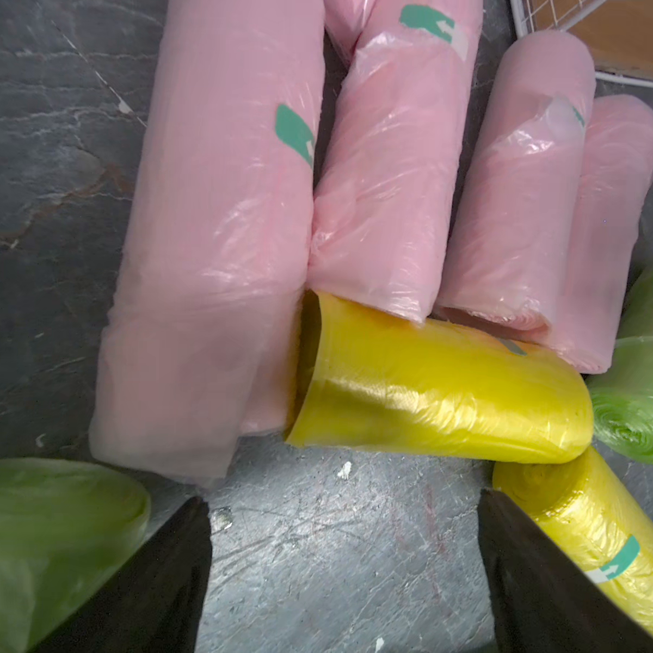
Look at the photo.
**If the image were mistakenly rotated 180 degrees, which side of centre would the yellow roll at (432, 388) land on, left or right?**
left

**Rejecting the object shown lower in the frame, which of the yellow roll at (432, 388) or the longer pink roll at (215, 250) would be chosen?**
the longer pink roll

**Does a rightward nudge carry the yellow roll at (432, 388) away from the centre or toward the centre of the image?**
away from the centre

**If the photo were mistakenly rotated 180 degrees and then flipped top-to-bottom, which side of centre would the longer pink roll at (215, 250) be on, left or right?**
right

